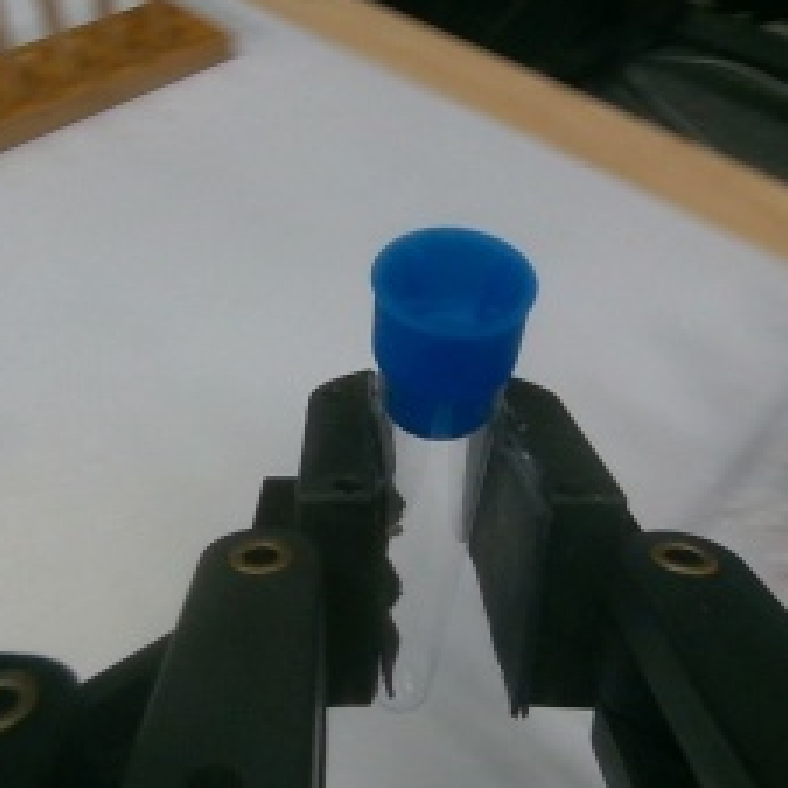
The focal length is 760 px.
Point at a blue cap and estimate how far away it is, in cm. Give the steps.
Location: (453, 281)
Edge pixels: (453, 229), (453, 436)
Apparent size = 436 - 229 = 207 px
True size ≈ 2.1 cm
Depth = focal length · true size / apparent size = 760 · 2.1 / 207 = 7.7 cm
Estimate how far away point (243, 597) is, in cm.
6.6
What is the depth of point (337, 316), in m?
0.321
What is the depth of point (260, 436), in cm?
27.9
